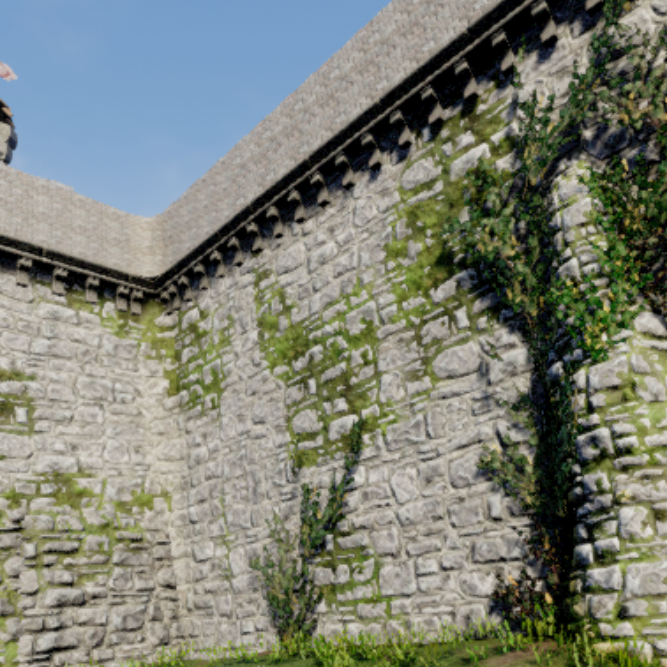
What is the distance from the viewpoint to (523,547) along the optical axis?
1022 centimetres

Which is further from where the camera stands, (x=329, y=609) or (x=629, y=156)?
(x=329, y=609)

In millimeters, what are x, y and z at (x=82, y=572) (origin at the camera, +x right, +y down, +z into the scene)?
(-7125, 6942, 16576)

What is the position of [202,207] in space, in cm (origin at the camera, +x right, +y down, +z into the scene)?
(-425, -406, 2103)

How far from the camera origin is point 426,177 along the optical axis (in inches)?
567

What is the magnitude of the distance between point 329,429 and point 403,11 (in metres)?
10.7

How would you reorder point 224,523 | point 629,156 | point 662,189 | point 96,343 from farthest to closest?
point 96,343 > point 224,523 > point 629,156 > point 662,189

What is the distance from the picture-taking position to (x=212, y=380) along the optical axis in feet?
63.7

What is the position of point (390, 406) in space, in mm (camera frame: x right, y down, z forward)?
(1426, 1813, 13557)

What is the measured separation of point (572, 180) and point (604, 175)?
63cm

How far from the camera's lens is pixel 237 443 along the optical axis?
17735 mm

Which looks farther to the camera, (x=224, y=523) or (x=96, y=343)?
(x=96, y=343)

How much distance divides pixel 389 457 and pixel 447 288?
421 cm

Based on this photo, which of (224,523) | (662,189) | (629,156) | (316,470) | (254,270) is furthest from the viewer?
(254,270)

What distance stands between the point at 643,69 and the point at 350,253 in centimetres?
790

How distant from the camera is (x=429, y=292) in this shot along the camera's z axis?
13.5 meters

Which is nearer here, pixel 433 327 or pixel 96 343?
pixel 433 327

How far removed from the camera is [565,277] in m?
10.3

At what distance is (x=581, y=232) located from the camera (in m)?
10.3

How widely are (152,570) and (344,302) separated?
10.6 m

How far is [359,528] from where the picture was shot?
13409 mm

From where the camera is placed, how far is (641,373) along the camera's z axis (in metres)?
8.61

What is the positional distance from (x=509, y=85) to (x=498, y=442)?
7951 mm
